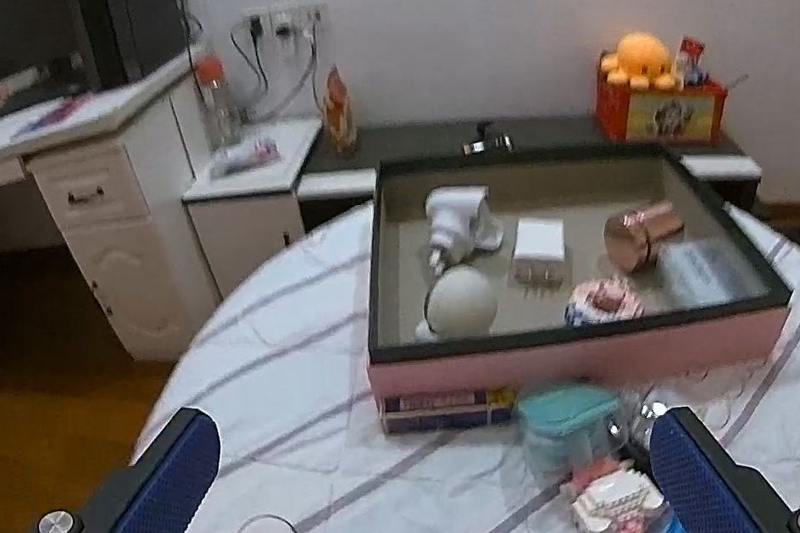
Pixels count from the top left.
How far off is the white charger-like block located at (538, 248) from whoever took this picture?
Answer: About 15.5 in
How wide is the white charger-like block located at (538, 248), so I know how far to open the claw?
Answer: About 1.6 in
what depth is the copper cylinder located at (633, 236) at
Answer: About 14.7 in
